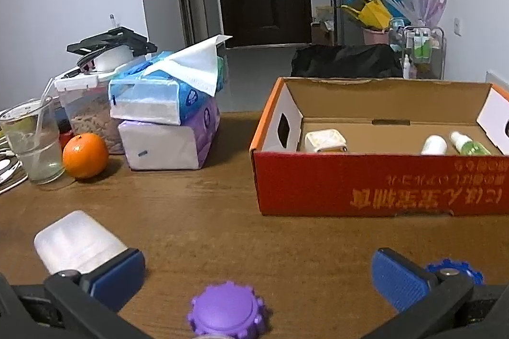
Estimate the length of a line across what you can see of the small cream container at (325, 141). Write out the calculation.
Real size ≈ 4.7 cm
Edge pixels: (304, 141), (345, 140)
Size in the image = √((345 - 304)² + (141 - 140)²) = 41 px
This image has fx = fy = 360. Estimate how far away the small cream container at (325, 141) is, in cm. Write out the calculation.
Depth = focal length · real size / size in the image = 360 · 4.7 / 41 = 41.3 cm
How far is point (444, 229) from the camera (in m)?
0.30
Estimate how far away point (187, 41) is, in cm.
342.3
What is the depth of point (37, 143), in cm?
42.1
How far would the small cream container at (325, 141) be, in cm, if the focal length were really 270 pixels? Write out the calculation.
Depth = focal length · real size / size in the image = 270 · 4.7 / 41 = 31.0 cm
